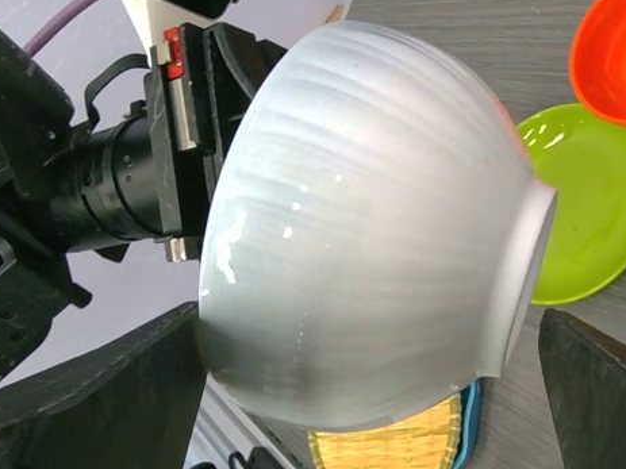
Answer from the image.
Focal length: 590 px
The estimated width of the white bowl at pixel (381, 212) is 7.7 cm.
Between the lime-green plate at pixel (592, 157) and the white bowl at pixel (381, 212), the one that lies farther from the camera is the lime-green plate.
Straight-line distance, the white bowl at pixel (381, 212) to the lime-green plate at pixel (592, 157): 33.9 cm.
